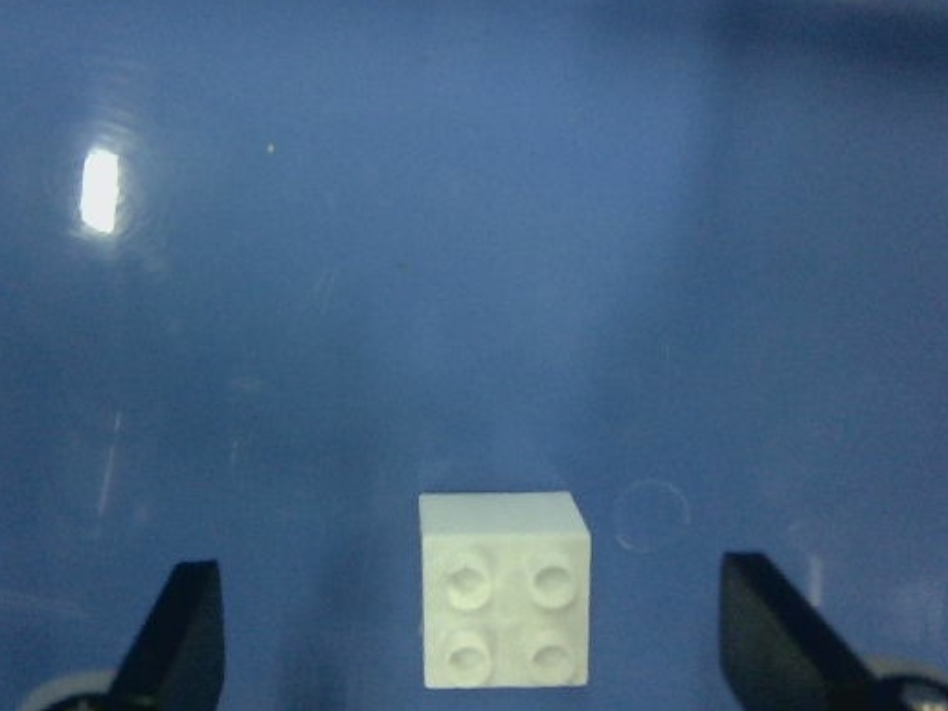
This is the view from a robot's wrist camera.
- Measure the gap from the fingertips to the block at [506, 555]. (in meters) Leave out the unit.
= 0.01
